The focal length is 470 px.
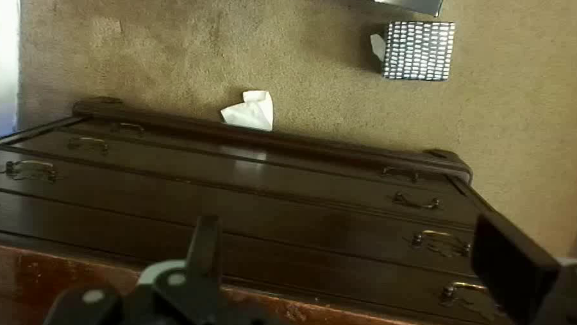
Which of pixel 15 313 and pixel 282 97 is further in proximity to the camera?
pixel 282 97

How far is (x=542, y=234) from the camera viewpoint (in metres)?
1.187

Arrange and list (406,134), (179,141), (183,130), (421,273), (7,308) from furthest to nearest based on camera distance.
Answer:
(406,134) → (183,130) → (179,141) → (421,273) → (7,308)

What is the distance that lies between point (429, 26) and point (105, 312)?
0.992 meters

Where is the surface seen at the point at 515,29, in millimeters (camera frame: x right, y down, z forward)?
(499, -294, 1080)

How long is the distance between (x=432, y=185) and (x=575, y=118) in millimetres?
435

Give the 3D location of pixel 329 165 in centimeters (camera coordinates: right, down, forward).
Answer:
(8.5, 0.6, 98.2)

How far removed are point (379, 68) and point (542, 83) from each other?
14.40 inches

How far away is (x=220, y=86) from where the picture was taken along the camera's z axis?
1.142 metres

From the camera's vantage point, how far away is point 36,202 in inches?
20.89

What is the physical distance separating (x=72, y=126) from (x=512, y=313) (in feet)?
3.157

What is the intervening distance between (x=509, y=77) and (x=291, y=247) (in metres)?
0.814

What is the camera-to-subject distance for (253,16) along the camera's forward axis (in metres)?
1.096

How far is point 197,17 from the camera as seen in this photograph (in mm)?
1103

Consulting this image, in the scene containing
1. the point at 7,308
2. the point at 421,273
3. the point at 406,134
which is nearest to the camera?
the point at 7,308

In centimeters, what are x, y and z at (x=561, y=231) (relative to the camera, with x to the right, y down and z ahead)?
(66.0, 16.8, 118.1)

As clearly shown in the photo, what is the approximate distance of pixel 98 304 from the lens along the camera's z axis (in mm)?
101

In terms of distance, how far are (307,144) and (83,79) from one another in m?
0.592

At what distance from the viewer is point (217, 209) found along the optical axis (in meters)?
0.608

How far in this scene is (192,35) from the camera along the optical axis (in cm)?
111.5

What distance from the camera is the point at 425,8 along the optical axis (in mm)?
985

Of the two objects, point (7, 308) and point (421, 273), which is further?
point (421, 273)

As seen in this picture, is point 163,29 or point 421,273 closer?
point 421,273
